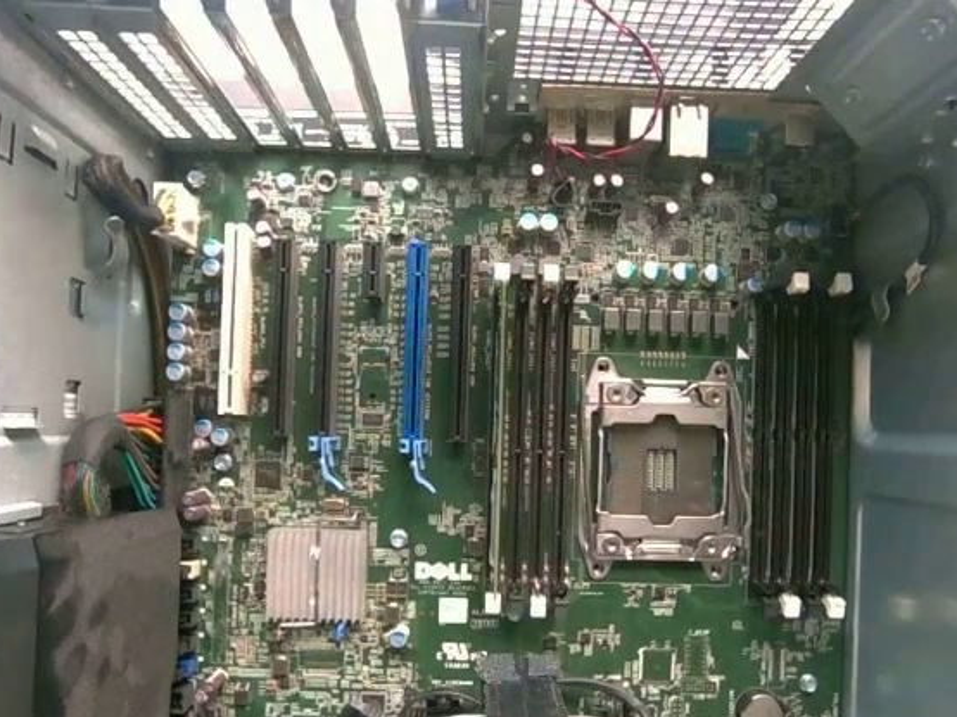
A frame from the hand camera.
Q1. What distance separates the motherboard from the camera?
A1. roughly 31.8 cm

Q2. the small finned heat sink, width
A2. roughly 4.4 cm

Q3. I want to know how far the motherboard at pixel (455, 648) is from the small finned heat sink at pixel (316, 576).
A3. roughly 7.3 cm

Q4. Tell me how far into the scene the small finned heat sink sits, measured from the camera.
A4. roughly 30.9 cm

